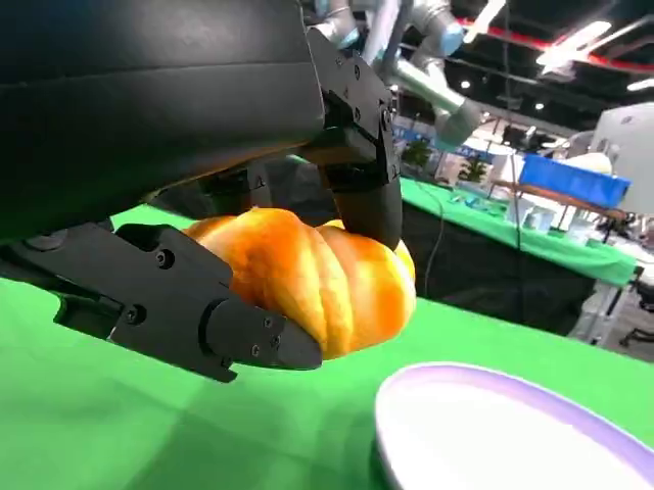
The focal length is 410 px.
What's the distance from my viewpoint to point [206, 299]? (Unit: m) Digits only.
0.095

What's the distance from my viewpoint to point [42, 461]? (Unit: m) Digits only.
0.166

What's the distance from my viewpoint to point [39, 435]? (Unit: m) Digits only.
0.177

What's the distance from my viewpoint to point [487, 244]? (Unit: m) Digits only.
0.918

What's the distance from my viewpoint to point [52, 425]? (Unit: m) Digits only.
0.184

